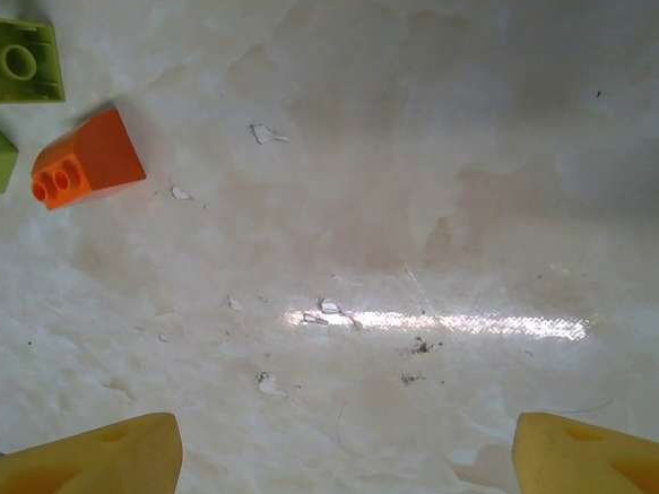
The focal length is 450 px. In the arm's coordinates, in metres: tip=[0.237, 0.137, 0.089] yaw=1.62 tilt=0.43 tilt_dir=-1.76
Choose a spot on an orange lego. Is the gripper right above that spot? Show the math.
Orange lego: at (88, 161)
Where the gripper would land: (437, 293)
Error right in the picture ~ -0.136 m
Error up in the picture ~ 0.045 m
Picture right, in the arm's axes = (cos(yaw), sin(yaw)) = (cos(1.62), sin(1.62)) = (-0.049, 0.999)
Picture up, in the arm's axes = (-sin(yaw), cos(yaw)) = (-0.999, -0.049)
Move = error right * picture right + error up * picture up = -0.136 * (-0.049, 0.999) + 0.045 * (-0.999, -0.049) = (-0.038, -0.138) m
Target = tip + move = (0.237, 0.137) + (-0.038, -0.138) = (0.199, -0.001) m
Distance to move = sqrt((-0.038)**2 + (-0.138)**2) = 0.143 m
Lined up (within 0.02 m)? 0.143 >= 0.02, so no
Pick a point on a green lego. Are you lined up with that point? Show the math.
Green lego: at (23, 59)
Where the gripper would land: (437, 293)
Error right in the picture ~ -0.176 m
Error up in the picture ~ 0.084 m
Picture right, in the arm's axes = (cos(yaw), sin(yaw)) = (cos(1.62), sin(1.62)) = (-0.049, 0.999)
Picture up, in the arm's axes = (-sin(yaw), cos(yaw)) = (-0.999, -0.049)
Move = error right * picture right + error up * picture up = -0.176 * (-0.049, 0.999) + 0.084 * (-0.999, -0.049) = (-0.075, -0.180) m
Target = tip + move = (0.237, 0.137) + (-0.075, -0.180) = (0.162, -0.043) m
Distance to move = sqrt((-0.075)**2 + (-0.180)**2) = 0.195 m
Lined up (within 0.02 m)? 0.195 >= 0.02, so no
